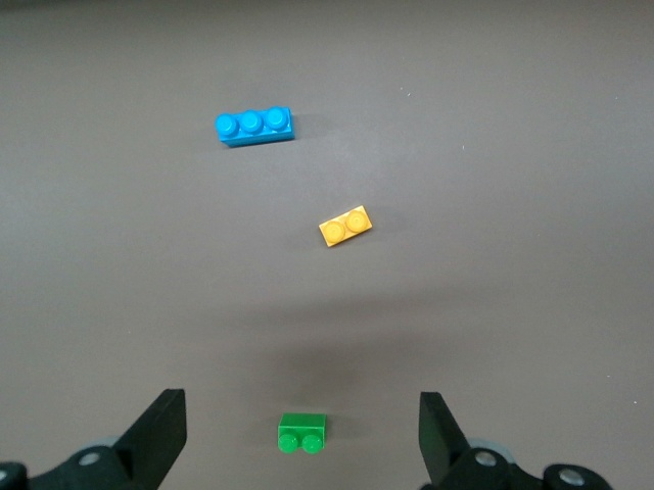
Horizontal and vertical move so the jaws point at the small yellow-orange plastic block?
(A) 2.7 centimetres right, 6.0 centimetres down
(B) 2.7 centimetres right, 6.0 centimetres up
(C) 2.7 centimetres left, 6.0 centimetres down
(D) 2.7 centimetres left, 6.0 centimetres up
(B) 2.7 centimetres right, 6.0 centimetres up
Horizontal and vertical move so the jaws point at the green brick at (300,429)?
(A) 3.0 centimetres right, 21.0 centimetres up
(B) 3.0 centimetres left, 21.0 centimetres down
(C) 3.0 centimetres left, 21.0 centimetres up
(D) 3.0 centimetres right, 21.0 centimetres down
(B) 3.0 centimetres left, 21.0 centimetres down
Horizontal and vertical move so the jaws point at the blue brick at (250,127)?
(A) 8.9 centimetres right, 18.5 centimetres down
(B) 8.9 centimetres right, 18.5 centimetres up
(C) 8.9 centimetres left, 18.5 centimetres down
(D) 8.9 centimetres left, 18.5 centimetres up
(D) 8.9 centimetres left, 18.5 centimetres up
How far ahead along the tool axis is the green brick at (300,429) from the TCP?
(A) 164.7 centimetres
(B) 75.6 centimetres
(C) 34.7 centimetres
(C) 34.7 centimetres
Robot self-check: advance 21 centimetres in gripper direction; still short of the blue brick at (250,127)?
(A) Yes
(B) No
(A) Yes
Is the small yellow-orange plastic block still farther away than 80 centimetres along the line the tool tip is pointing?
(A) No
(B) Yes
(A) No
